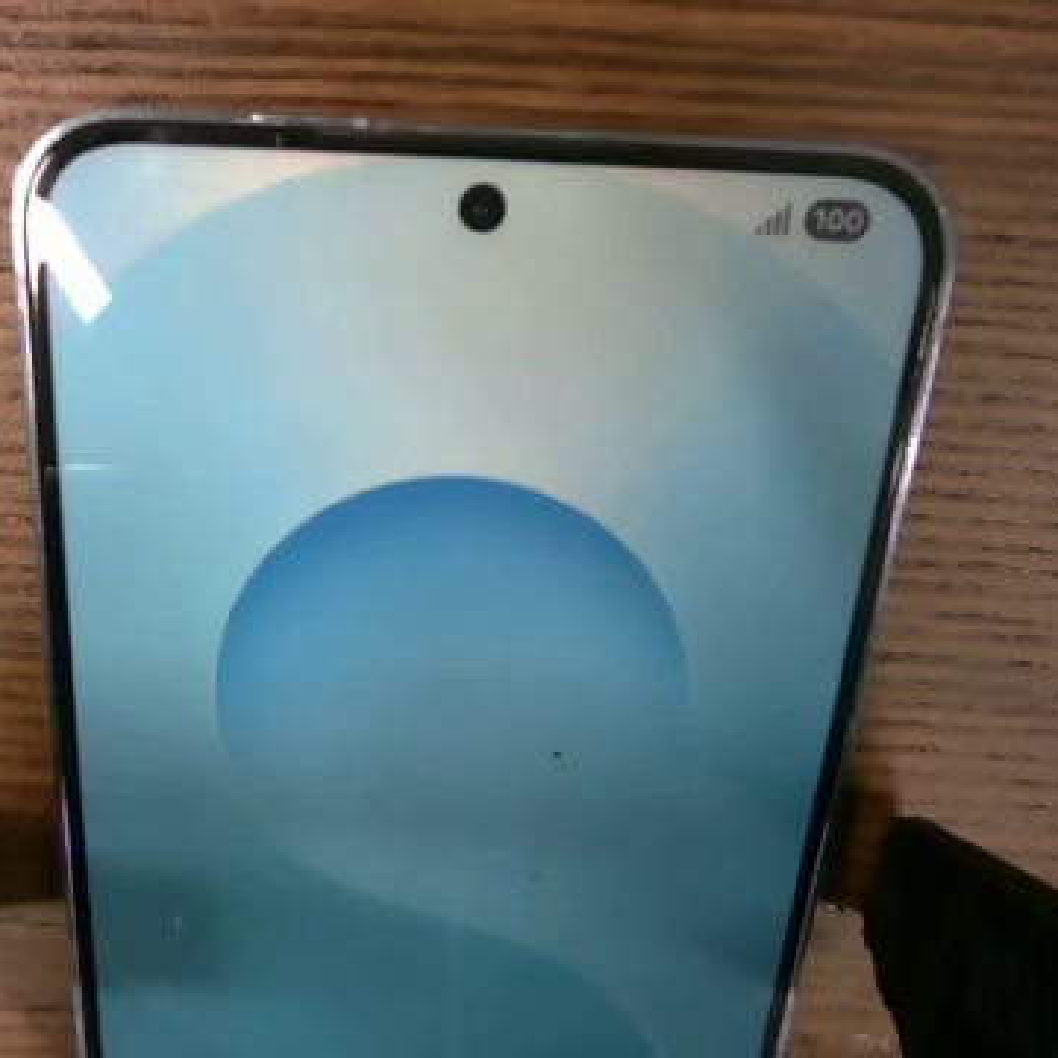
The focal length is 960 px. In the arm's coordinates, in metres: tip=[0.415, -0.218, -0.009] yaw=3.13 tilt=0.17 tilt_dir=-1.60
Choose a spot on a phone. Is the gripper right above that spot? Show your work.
Phone: pixel (477, 589)
Going straight down, the gripper lands at: (409, 869)
Error right in the image ≈ 0.006 m
Error up in the image ≈ 0.031 m
Image right, in the arm's axes = (cos(yaw), sin(yaw)) = (cos(3.13), sin(3.13)) = (-1.000, 0.012)
Image up, in the arm's axes = (-sin(yaw), cos(yaw)) = (-0.012, -1.000)
Move = error right × image right + error up × image up = 0.006 × (-1.000, 0.012) + 0.031 × (-0.012, -1.000) = (-0.006, -0.031) m
Goal = tip + move = (0.415, -0.218) + (-0.006, -0.031) = (0.409, -0.249) m
Distance to move = √((-0.006)² + (-0.031)²) = 0.032 m
Lined up (within 0.02 m)? 0.032 ≥ 0.02, so no
